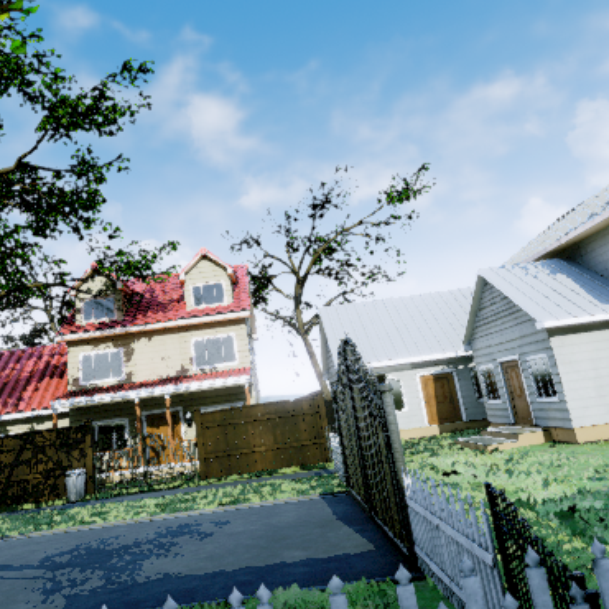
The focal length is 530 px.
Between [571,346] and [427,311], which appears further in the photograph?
[427,311]

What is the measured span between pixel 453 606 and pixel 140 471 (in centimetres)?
1664

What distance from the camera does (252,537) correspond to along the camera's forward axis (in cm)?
1027

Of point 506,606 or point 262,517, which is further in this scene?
point 262,517

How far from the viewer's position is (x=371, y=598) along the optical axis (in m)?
6.47

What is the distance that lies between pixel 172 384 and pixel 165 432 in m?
2.88

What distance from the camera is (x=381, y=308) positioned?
26.8m

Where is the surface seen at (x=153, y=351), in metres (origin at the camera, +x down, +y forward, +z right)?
(2.04, 22.97, -6.75)

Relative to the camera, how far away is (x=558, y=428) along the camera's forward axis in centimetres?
1641

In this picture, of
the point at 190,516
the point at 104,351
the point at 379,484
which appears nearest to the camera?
the point at 379,484

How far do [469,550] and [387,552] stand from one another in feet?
12.1

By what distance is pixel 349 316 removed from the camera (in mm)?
26275

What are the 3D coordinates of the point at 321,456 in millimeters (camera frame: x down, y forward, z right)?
(5215, 18769, 490)

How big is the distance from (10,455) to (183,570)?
12744 mm

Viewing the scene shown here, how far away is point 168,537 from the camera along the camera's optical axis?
1113 centimetres

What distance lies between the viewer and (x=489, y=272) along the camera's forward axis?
19123mm

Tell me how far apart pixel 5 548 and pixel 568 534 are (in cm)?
1151

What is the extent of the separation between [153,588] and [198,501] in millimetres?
7142

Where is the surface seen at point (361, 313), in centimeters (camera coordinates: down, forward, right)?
(39, 2654, 267)

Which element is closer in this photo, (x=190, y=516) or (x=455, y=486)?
(x=455, y=486)

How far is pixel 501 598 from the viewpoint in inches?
175

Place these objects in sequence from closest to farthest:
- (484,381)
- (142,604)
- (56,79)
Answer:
(142,604)
(56,79)
(484,381)

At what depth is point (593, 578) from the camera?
6.05 m
